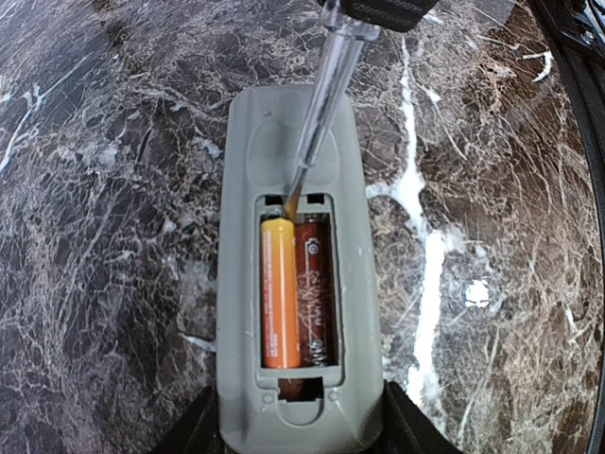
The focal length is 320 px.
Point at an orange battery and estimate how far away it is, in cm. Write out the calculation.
Pixel: (280, 316)
Opposite edges: (276, 219), (282, 368)
Size in pixels = √((282 − 276)² + (368 − 219)²) = 149 px
Actual size ≈ 4.2 cm
Depth = focal length × actual size ÷ size in pixels = 320 × 4.2 ÷ 149 = 9.0 cm
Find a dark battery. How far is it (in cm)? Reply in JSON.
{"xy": [314, 254], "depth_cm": 9.8}
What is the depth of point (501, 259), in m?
0.111
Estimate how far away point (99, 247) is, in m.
0.116
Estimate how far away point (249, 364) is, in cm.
8.2
